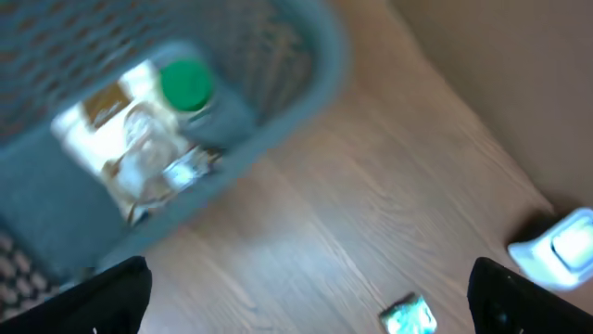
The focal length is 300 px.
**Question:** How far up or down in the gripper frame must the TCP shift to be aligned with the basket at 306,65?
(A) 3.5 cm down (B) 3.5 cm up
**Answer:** B

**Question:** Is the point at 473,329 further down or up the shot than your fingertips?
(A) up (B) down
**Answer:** B

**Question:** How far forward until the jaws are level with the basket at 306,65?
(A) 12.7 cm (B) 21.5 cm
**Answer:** B

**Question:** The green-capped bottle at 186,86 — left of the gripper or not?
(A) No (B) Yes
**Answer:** B

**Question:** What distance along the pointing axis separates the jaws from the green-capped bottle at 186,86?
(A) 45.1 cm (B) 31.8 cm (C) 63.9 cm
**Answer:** B

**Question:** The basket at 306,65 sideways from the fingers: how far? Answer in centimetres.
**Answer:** 0.8 cm right.

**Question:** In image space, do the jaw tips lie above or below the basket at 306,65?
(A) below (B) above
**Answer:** A

